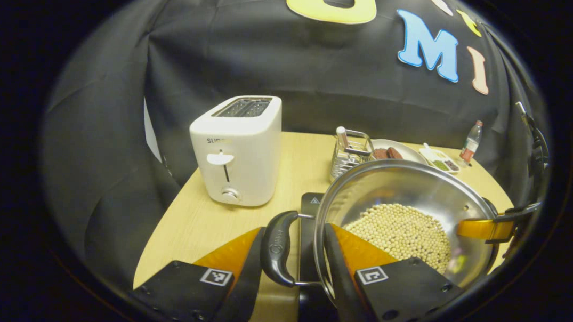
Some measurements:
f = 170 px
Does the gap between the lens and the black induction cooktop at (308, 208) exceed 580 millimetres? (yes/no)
No.
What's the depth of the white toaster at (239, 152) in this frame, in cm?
Approximately 24.3 centimetres.
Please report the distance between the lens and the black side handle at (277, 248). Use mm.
Approximately 108 millimetres.
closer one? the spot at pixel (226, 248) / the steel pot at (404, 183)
The spot at pixel (226, 248).
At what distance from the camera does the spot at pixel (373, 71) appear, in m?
Approximately 0.455 metres.
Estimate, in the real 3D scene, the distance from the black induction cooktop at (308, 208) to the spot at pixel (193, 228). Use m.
Approximately 0.218 metres.
